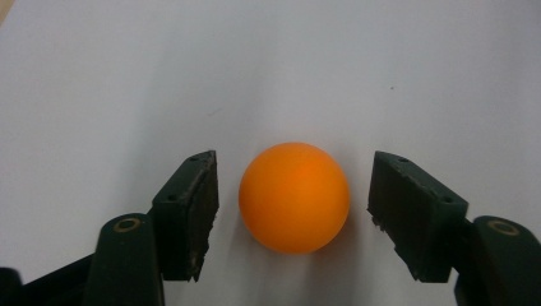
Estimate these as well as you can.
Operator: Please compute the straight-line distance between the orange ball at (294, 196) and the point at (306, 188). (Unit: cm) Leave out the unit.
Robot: 0.5
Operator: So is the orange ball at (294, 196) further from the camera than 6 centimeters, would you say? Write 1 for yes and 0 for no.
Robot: 1
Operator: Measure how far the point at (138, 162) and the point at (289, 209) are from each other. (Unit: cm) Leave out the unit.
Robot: 9.8
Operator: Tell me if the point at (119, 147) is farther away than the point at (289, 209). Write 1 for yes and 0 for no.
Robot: 1
